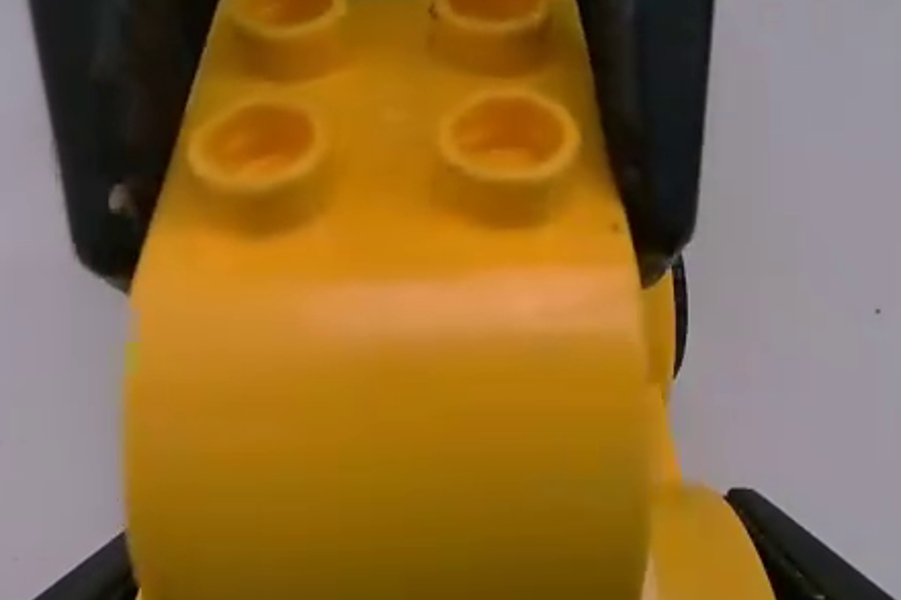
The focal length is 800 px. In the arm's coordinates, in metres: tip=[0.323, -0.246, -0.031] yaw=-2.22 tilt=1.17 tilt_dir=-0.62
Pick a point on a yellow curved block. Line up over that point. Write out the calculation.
Yellow curved block: at (385, 431)
Spot straight below the gripper: (457, 541)
Offset right in the picture ≈ -0.001 m
Offset up in the picture ≈ -0.012 m (as if seen from straight overhead; perspective puts the point's pixel above the landing spot)
Picture right, in the arm's axes = (cos(yaw), sin(yaw)) = (cos(-2.22), sin(-2.22)) = (-0.605, -0.797)
Picture up, in the arm's axes = (-sin(yaw), cos(yaw)) = (0.797, -0.605)
Move = offset right × picture right + offset up × picture up = -0.001 × (-0.605, -0.797) + (-0.012) × (0.797, -0.605) = (-0.009, 0.008) m
Goal = tip + move = (0.323, -0.246) + (-0.009, 0.008) = (0.314, -0.238) m
Length of the move = √((-0.009)² + 0.008²) = 0.012 m
Lined up already (within 0.02 m)? 0.012 < 0.02, so yes
